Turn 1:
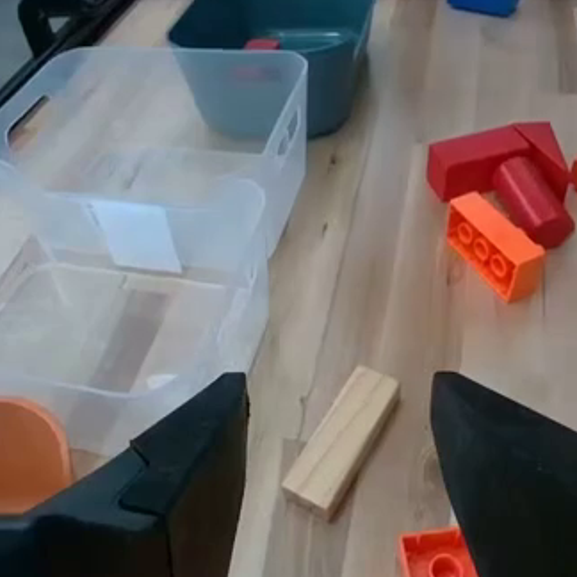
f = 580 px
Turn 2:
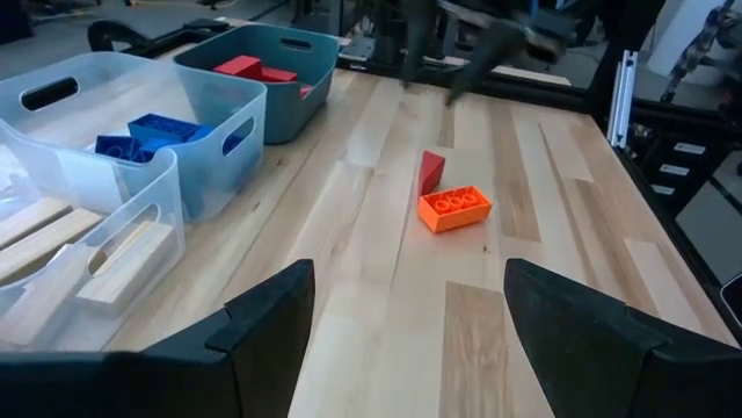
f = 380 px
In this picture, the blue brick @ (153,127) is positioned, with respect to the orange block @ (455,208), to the left.
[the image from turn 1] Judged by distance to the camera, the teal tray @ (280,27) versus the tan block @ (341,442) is farther.
